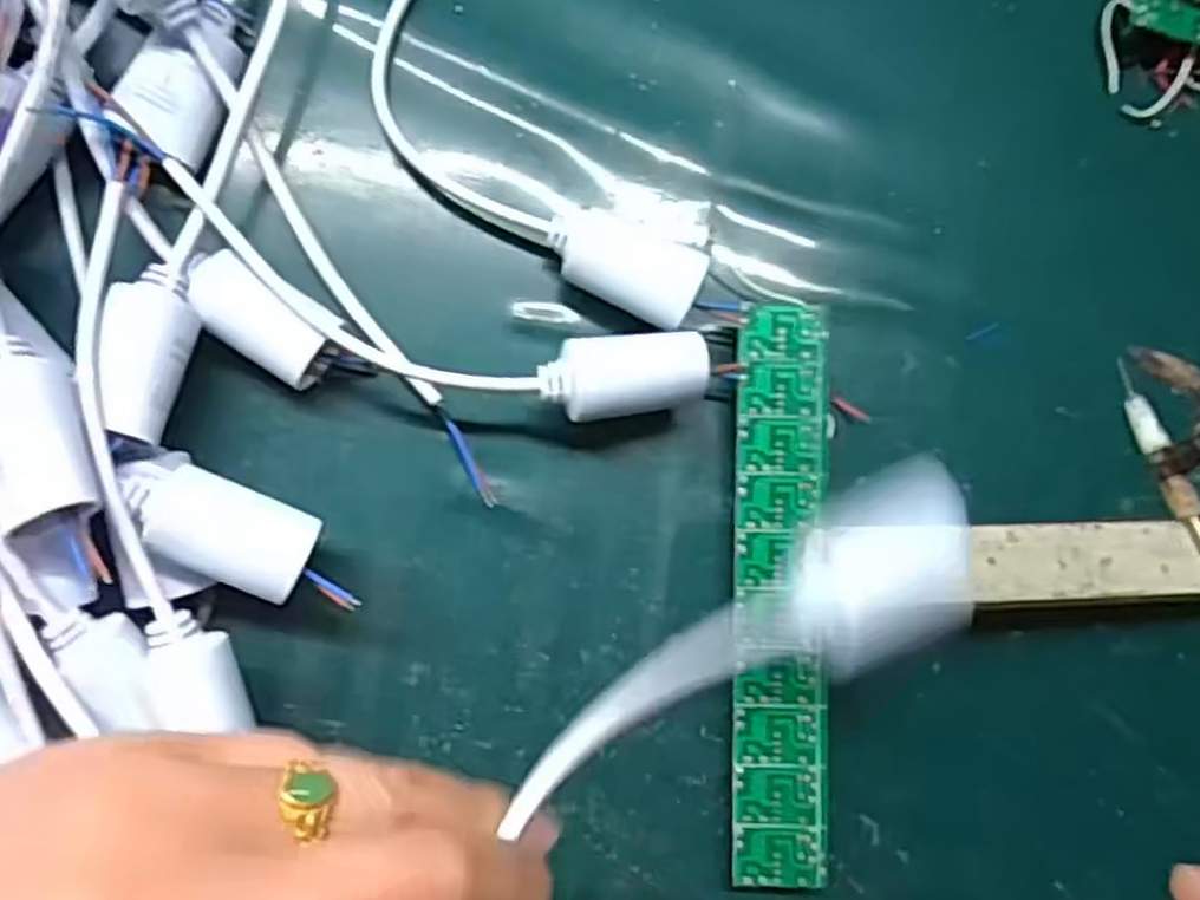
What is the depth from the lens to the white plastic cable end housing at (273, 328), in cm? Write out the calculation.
Edges: (190, 264), (318, 380)
Physical size parallel to the image plane ~ 5.5 cm
Size in pixels = sqrt((318 - 190)**2 + (380 - 264)**2) = 173 px
Focal length ~ 930 px
Depth = focal length * physical size / size in pixels = 930 * 5.5 / 173 = 29.6 cm
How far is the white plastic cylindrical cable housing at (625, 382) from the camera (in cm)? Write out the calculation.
Edges: (539, 383), (711, 371)
Physical size parallel to the image plane ~ 5.5 cm
Size in pixels = sqrt((711 - 539)**2 + (383 - 371)**2) = 172 px
Depth = focal length * physical size / size in pixels = 930 * 5.5 / 172 = 29.7 cm
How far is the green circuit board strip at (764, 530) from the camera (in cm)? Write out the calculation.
Edges: (786, 306), (779, 887)
Physical size parallel to the image plane ~ 19.3 cm
Size in pixels = sqrt((786 - 779)**2 + (887 - 306)**2) = 581 px
Depth = focal length * physical size / size in pixels = 930 * 19.3 / 581 = 30.9 cm
